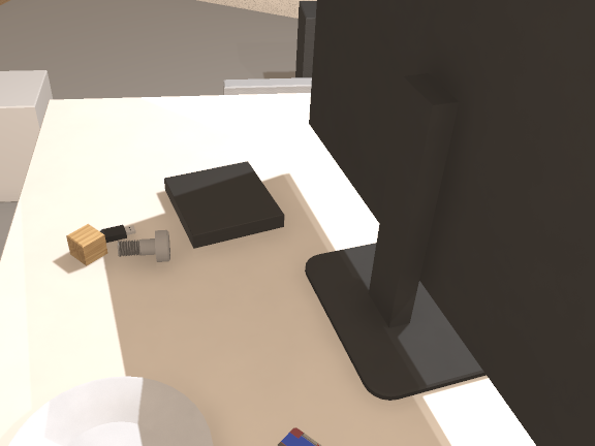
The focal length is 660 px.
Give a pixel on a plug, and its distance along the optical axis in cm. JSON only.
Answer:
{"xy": [118, 232], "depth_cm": 82.3}

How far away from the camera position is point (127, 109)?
108.3 cm

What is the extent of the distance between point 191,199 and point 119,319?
204 millimetres

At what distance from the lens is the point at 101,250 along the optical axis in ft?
2.606

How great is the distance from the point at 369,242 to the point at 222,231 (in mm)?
187

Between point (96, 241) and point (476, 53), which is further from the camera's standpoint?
point (96, 241)

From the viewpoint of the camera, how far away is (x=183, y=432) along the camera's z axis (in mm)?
603

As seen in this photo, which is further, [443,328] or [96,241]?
[96,241]

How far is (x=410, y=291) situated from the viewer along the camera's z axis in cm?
69.3

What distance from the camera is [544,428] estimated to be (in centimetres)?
52.6

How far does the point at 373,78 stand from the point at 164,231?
299mm

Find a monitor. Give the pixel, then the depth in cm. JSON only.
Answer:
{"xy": [543, 192], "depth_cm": 47.7}

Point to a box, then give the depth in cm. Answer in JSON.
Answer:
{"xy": [222, 203], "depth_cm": 86.0}

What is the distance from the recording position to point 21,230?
0.833m

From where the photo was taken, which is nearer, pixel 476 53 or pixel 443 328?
pixel 476 53

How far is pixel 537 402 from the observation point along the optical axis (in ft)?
1.734

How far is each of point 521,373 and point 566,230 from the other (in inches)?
5.64

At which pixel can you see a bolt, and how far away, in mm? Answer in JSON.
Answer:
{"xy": [148, 247], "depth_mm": 781}

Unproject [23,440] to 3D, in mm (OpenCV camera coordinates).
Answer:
(-242, 191, 581)

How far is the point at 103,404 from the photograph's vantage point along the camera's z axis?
2.044ft

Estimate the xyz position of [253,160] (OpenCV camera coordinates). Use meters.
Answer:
(-0.065, -0.093, 0.983)
